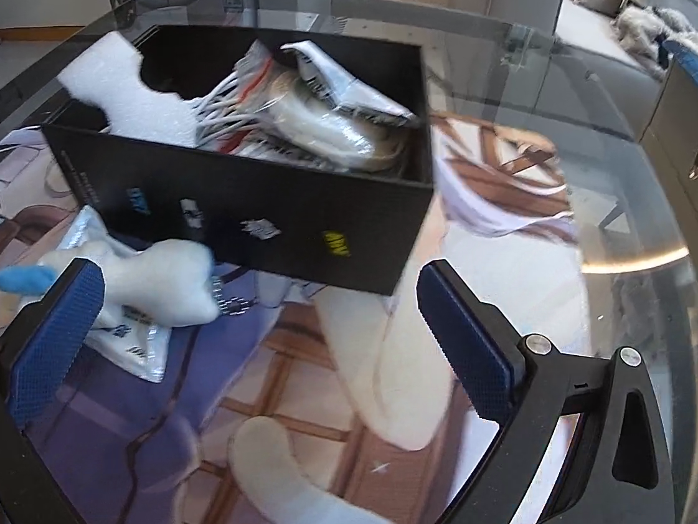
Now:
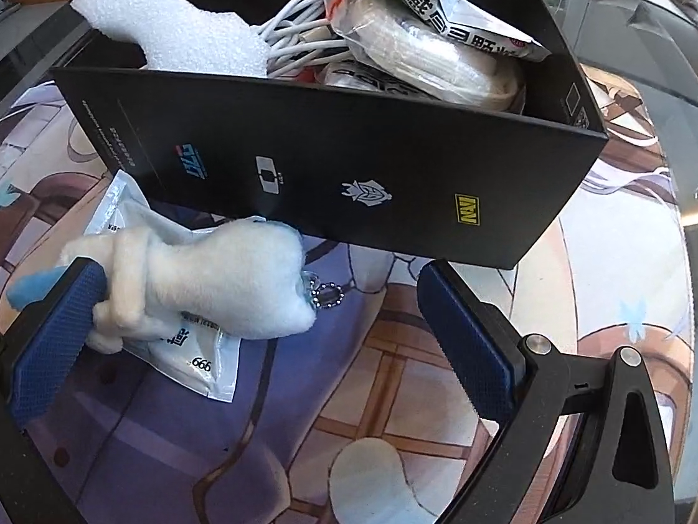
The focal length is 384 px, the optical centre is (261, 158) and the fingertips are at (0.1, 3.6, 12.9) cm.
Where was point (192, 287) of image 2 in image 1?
[135, 290]
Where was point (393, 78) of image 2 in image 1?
[292, 144]
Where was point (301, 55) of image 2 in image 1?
[228, 125]
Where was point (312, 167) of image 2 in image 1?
[223, 209]
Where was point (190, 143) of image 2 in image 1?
[138, 187]
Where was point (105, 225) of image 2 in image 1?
[72, 245]
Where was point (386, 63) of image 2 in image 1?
[287, 133]
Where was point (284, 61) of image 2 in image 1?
[215, 129]
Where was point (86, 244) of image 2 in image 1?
[58, 256]
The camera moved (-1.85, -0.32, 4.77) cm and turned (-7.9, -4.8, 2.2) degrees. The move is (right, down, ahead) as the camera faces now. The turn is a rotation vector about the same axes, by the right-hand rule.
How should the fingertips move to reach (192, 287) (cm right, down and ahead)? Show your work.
Match in image 1: (135, 290)
Lens distortion: too large to triangulate
Depth by eye ~ 10.5 cm
Right of the camera ~ -2.0 cm
Down from the camera ~ 3.7 cm
From the fingertips = (right, down, depth) - fingertips = (-2.0, 3.7, 10.5) - (0.1, 3.6, 12.9) = (-2.1, 0.1, -2.4) cm
If I closed now, would that point be between the fingertips? maybe
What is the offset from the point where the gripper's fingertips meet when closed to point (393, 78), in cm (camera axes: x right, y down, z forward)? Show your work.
Match in image 1: (292, 144)
Lens distortion: too large to triangulate
Depth by eye ~ 13.4 cm
Right of the camera ~ 4.9 cm
Down from the camera ~ -3.0 cm
From the fingertips = (right, down, depth) - fingertips = (4.9, -3.0, 13.4) - (0.1, 3.6, 12.9) = (4.8, -6.6, 0.5) cm
If I closed now, would that point be between the fingertips? no
